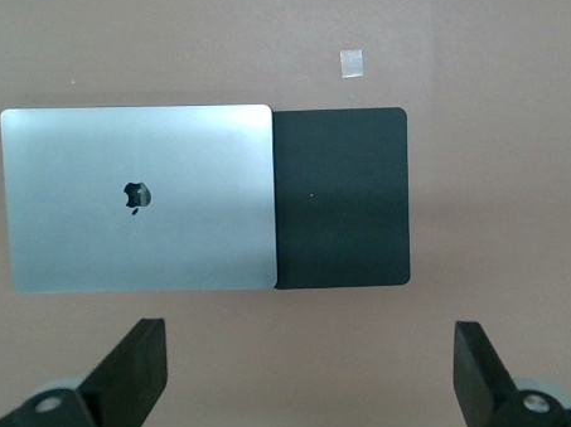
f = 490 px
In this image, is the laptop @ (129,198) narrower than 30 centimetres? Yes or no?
Yes.

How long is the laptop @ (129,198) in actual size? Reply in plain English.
The object referred to as the laptop @ (129,198) is roughly 30.1 centimetres long.

